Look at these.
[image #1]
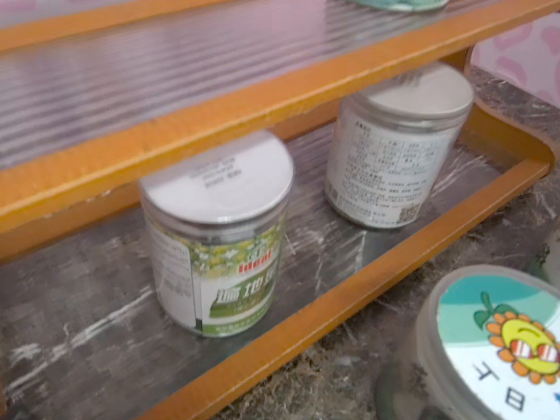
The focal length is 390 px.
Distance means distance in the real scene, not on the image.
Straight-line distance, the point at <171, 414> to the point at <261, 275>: 86mm.
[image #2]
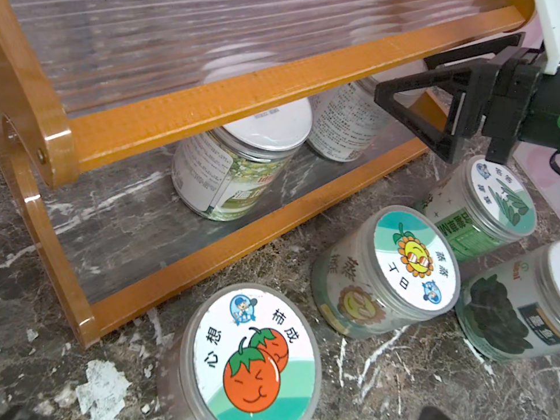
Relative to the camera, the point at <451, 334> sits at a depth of 418mm.
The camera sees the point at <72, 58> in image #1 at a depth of 185mm.
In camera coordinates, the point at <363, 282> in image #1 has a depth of 283mm.
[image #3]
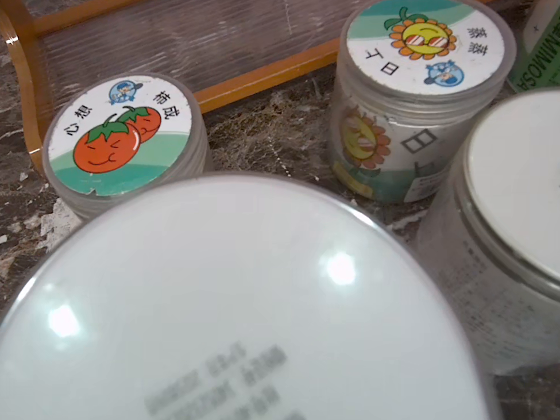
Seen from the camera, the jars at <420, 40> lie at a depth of 210mm.
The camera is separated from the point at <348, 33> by 216mm.
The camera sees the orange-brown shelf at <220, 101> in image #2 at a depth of 192mm.
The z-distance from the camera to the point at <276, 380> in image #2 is 220mm.
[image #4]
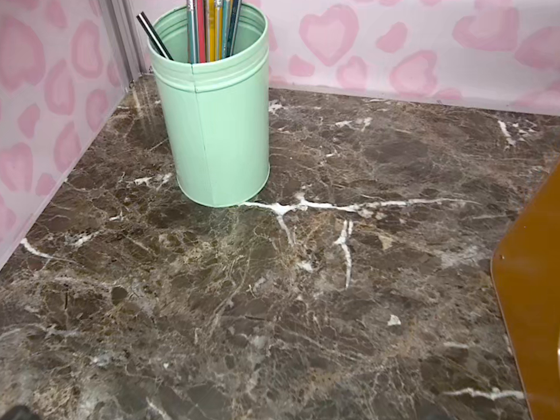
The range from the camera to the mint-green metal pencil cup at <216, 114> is 315mm.
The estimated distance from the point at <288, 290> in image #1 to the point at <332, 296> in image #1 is 32mm.
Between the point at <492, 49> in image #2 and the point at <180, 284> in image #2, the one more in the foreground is the point at <180, 284> in image #2.
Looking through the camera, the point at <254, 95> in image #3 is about 318mm away.
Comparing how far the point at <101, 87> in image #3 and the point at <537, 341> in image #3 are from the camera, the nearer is the point at <537, 341> in image #3.
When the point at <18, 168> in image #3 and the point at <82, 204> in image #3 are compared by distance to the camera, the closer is the point at <82, 204> in image #3.
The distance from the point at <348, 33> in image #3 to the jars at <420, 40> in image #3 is 36mm.
